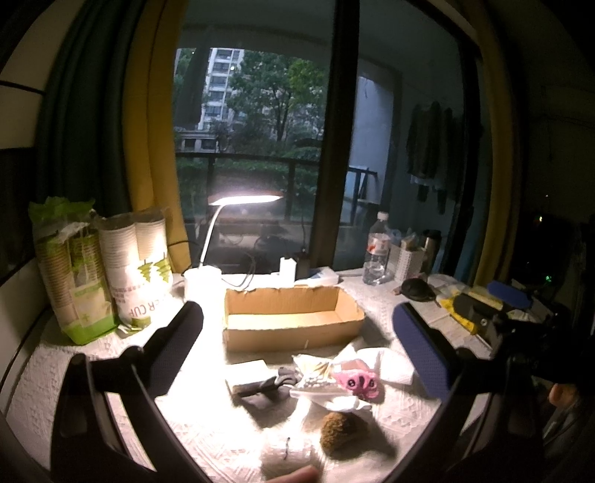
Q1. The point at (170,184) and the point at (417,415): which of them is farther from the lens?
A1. The point at (170,184)

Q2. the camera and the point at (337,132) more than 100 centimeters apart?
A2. No

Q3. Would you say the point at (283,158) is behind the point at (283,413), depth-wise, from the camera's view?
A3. Yes

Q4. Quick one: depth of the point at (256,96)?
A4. 59.0 centimeters

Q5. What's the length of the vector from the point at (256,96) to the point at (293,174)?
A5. 28.1 centimeters

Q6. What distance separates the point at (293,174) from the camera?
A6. 71.5 centimeters

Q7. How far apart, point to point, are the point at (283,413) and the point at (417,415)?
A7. 21.1 centimeters

